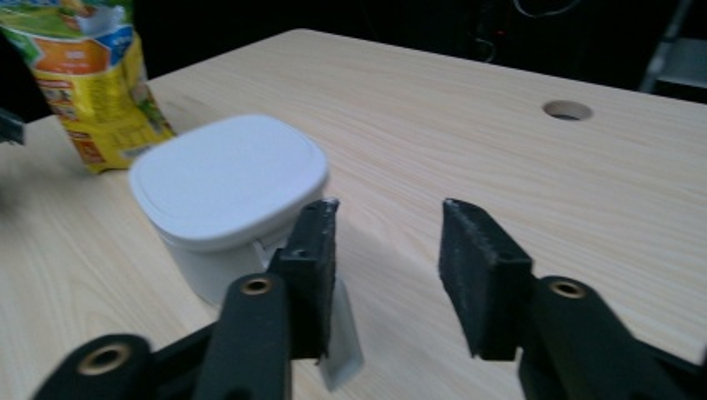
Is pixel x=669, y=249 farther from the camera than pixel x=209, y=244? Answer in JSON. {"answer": true}
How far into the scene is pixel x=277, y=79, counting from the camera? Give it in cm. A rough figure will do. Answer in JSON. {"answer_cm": 53}
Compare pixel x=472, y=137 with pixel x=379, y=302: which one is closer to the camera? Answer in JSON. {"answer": "pixel x=379, y=302"}
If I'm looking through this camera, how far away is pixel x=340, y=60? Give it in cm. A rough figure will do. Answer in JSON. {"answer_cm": 57}
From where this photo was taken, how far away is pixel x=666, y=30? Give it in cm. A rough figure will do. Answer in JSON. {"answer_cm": 128}
